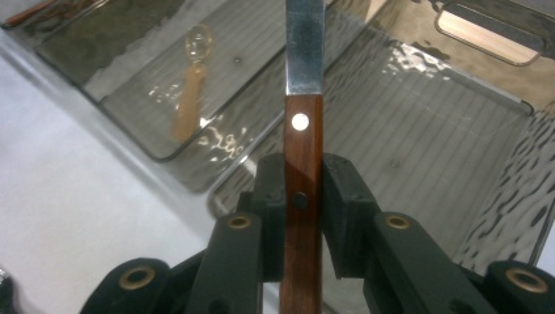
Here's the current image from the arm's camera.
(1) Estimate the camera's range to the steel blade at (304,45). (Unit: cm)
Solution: 8.3 cm or so.
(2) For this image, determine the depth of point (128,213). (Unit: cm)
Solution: About 23.7 cm from the camera.
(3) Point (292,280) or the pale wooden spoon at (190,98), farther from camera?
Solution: The pale wooden spoon at (190,98) lies farther out.
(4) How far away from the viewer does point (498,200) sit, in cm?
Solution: It's roughly 21.0 cm from the lens.
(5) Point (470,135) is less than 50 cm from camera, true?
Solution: yes
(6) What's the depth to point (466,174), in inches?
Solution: It's about 9.4 in away.
